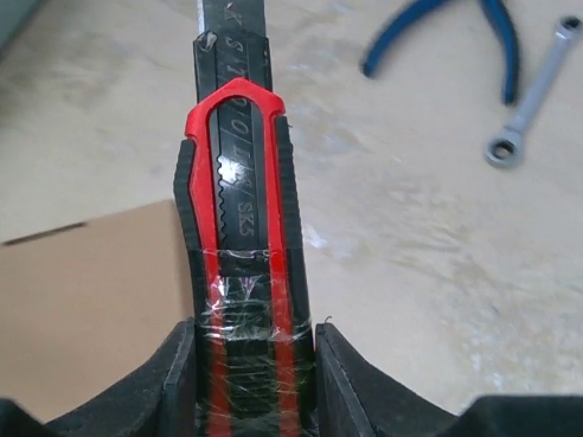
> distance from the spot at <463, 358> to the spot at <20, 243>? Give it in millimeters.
287
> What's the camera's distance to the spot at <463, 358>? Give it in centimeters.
30.9
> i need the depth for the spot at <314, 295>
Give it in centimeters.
34.2
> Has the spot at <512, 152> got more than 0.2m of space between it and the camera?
yes
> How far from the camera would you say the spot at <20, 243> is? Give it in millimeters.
324
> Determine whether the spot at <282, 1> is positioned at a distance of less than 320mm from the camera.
no
